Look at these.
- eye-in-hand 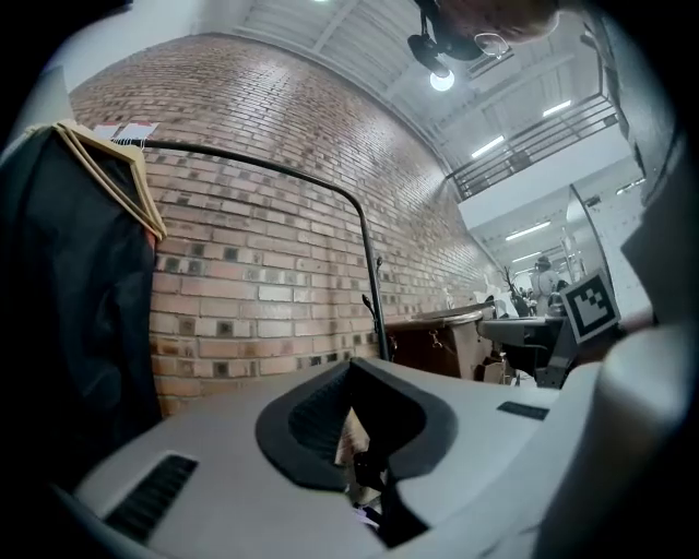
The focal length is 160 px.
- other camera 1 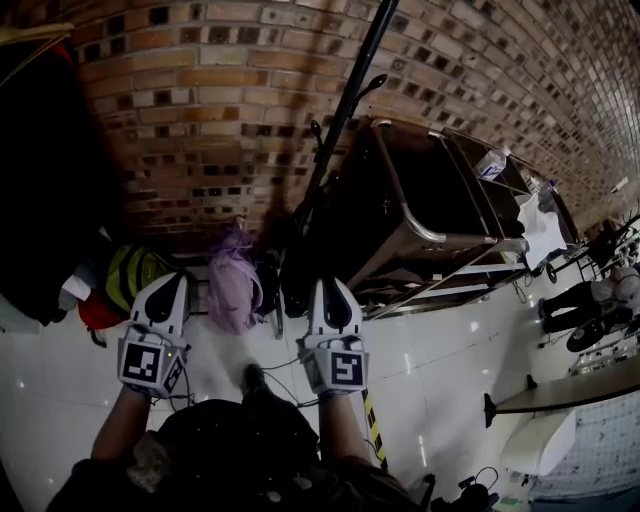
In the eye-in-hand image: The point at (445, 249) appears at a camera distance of 1.645 m.
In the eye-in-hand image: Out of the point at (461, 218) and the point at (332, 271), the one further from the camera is the point at (461, 218).
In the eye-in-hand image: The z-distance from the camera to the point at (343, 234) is 0.804 m.
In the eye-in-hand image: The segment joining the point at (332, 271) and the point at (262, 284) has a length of 0.293 m.
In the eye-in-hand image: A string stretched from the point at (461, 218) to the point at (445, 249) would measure 1.894 m.
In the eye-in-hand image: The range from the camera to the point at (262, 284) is 0.523 m.
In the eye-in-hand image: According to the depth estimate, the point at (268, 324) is 0.499 m from the camera.
